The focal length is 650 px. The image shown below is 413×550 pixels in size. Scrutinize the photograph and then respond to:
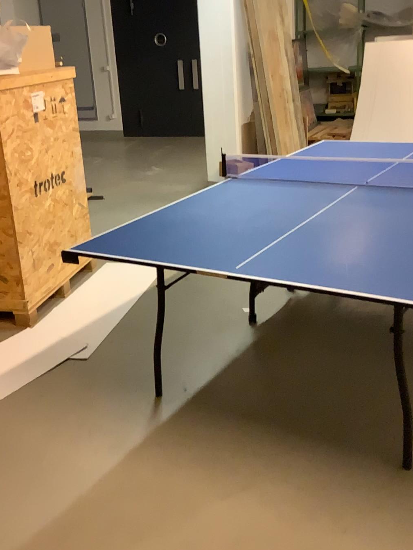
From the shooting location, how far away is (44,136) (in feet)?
12.5

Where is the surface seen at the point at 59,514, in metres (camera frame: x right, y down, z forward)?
(-0.49, 0.80, 2.28)

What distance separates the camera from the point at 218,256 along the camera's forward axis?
2.33 metres

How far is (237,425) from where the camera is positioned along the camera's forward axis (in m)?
2.70

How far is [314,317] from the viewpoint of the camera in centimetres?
361

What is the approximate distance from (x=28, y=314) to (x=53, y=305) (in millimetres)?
271

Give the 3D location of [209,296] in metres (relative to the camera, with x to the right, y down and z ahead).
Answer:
(0.02, 0.13, 4.00)

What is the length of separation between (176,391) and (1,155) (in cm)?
153

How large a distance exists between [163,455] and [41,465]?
46cm

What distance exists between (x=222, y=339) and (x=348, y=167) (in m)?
1.14

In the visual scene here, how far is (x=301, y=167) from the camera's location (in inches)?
141

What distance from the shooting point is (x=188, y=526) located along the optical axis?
219cm

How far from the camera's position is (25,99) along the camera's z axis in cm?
356

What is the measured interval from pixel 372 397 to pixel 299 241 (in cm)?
82

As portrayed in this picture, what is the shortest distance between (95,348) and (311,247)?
1.51 metres

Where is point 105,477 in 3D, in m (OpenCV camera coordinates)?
(-0.37, 0.73, 2.44)

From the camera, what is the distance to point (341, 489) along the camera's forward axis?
2.30 meters

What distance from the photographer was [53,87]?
12.5 feet
